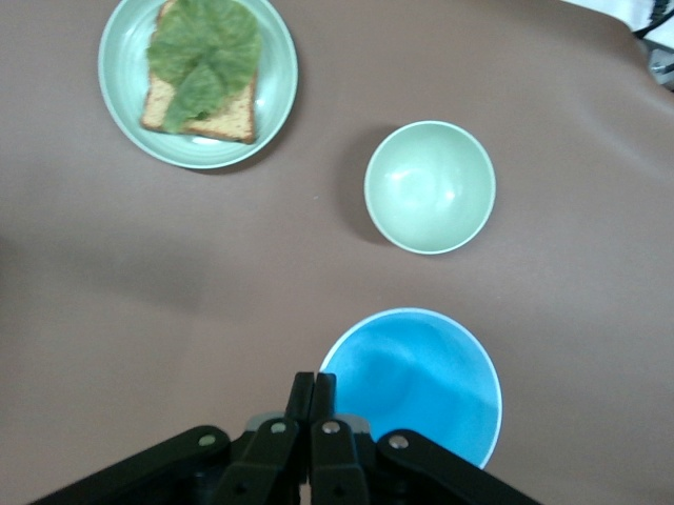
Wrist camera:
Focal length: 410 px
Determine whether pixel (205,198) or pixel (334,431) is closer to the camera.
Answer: pixel (334,431)
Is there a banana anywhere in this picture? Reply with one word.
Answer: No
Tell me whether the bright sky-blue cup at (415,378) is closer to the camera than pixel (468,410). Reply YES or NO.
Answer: NO
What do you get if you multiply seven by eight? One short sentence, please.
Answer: Seven times eight is fifty-six.
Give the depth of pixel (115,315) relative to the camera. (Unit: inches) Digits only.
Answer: 18.0
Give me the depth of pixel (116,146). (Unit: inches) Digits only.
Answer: 17.4
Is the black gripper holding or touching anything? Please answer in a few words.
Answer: Possibly the blue bowl's rim.
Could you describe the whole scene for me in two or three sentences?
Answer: A mint-green plate with a slice of bread topped by a green leaf sits at the upper left of a brownish surface. To its right is a small mint-green bowl, and below that is a bright blue bowl. A black gripper reaches in from the bottom edge, overlapping the blue bowl's rim.
